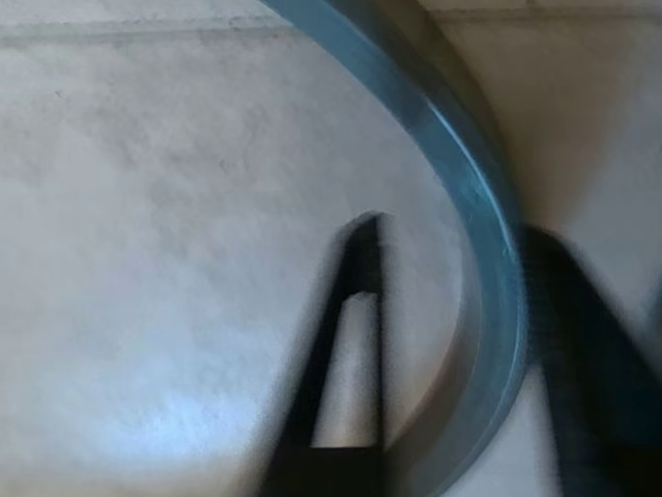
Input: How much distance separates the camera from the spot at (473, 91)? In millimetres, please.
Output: 125 mm
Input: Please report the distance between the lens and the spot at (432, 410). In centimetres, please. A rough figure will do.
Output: 17 cm
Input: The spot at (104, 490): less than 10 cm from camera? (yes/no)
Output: No
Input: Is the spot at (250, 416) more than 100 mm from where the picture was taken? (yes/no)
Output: Yes
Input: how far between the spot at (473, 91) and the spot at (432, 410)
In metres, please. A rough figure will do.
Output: 0.09 m
